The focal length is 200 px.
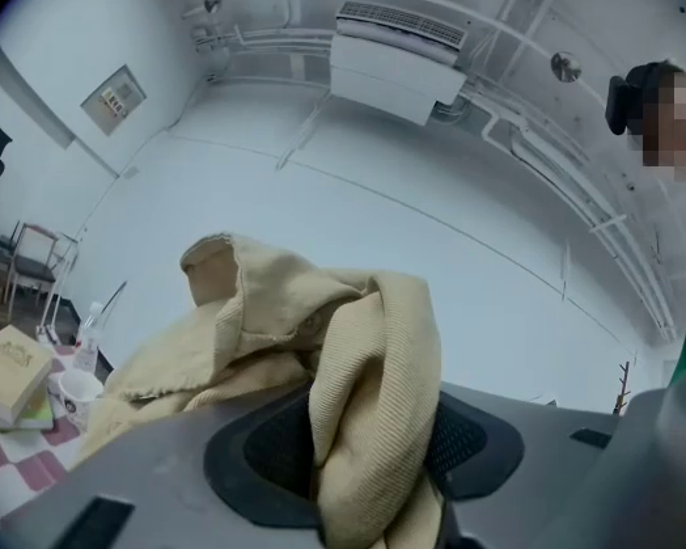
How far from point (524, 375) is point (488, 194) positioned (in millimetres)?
1534

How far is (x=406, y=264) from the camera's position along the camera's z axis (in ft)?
4.051

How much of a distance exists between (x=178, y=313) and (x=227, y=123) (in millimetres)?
1794

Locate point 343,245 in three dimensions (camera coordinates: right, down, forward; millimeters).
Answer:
(3, -184, 1262)

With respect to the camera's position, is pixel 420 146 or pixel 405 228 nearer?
pixel 405 228

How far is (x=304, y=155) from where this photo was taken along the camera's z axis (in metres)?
1.467

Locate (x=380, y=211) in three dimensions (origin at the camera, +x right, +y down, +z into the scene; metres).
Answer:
(0.255, -0.441, 1.337)

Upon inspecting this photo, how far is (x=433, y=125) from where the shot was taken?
1611mm

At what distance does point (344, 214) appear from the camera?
1324 millimetres

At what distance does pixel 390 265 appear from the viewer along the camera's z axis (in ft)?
4.037

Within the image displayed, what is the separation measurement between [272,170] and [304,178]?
0.266m

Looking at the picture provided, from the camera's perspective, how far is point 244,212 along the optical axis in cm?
131.3

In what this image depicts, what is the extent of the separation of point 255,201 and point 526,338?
225.5cm

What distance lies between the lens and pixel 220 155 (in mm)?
1467

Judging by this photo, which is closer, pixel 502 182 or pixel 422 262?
pixel 422 262

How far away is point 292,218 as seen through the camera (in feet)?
4.286

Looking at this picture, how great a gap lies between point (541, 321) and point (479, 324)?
68.1 centimetres

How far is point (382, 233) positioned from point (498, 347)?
1.134 m

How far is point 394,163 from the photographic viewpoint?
1.472 m

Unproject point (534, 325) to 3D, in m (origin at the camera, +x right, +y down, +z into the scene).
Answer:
(1.497, 0.389, 1.121)

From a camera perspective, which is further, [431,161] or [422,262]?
[431,161]
